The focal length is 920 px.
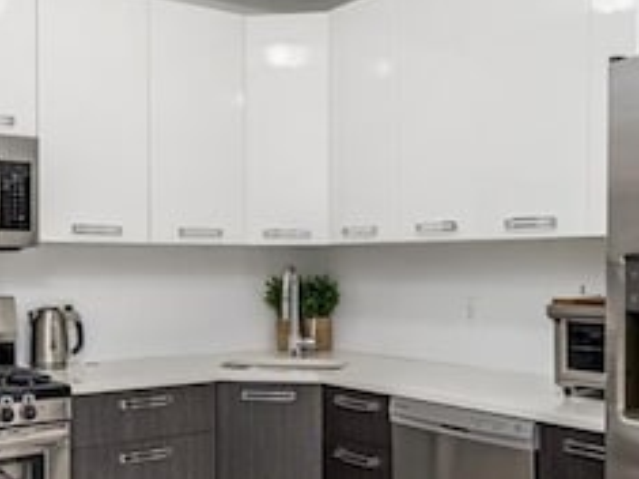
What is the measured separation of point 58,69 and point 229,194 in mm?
836

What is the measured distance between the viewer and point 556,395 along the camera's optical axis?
2820 mm

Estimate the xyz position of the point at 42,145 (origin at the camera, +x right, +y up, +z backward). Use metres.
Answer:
(-1.01, 0.33, -3.36)

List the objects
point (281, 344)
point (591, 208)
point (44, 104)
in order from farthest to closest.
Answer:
point (281, 344)
point (44, 104)
point (591, 208)

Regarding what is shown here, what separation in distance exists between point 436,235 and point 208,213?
973mm

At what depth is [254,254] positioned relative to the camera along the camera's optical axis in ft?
14.1

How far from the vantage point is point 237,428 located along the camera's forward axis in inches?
135

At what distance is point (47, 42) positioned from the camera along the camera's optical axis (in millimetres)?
3363

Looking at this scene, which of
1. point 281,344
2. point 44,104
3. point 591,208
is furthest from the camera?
point 281,344

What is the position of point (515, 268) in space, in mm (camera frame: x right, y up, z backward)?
(728, -113, -3467)

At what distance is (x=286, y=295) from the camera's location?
13.4 ft

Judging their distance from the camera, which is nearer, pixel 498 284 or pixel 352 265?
pixel 498 284

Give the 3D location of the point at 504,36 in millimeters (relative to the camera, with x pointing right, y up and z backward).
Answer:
(595, 647, -3066)

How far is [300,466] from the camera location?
337cm

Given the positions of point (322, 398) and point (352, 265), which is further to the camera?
point (352, 265)

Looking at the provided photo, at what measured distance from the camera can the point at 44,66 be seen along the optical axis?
11.0ft

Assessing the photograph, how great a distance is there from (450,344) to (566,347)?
3.14ft

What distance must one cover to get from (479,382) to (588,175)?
2.58ft

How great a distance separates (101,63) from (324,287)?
1.37 metres

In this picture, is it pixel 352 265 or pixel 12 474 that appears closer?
pixel 12 474

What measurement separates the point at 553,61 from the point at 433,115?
21.6 inches

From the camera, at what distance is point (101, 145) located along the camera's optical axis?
3495 millimetres

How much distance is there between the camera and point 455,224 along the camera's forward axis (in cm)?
324
